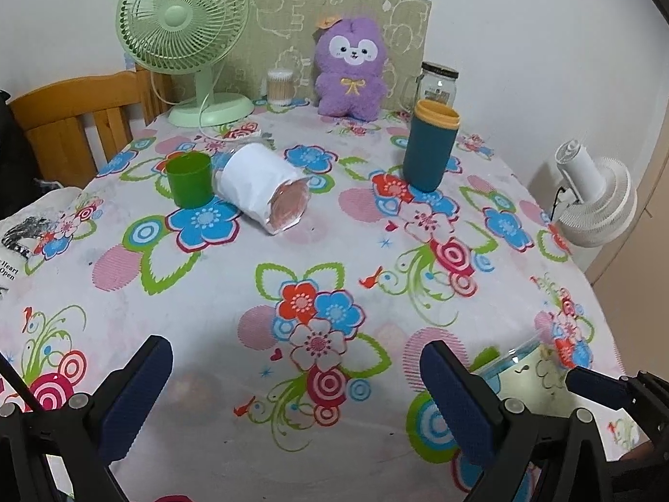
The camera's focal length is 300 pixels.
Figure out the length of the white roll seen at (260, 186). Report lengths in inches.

3.6 inches.

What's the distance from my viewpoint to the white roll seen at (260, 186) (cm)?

25.2 centimeters.

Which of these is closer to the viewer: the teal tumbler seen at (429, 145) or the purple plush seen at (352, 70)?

The teal tumbler.

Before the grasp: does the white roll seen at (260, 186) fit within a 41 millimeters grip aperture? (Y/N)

N.

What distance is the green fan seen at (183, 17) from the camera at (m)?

0.307 meters.

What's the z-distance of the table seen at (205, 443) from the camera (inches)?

5.9 inches.

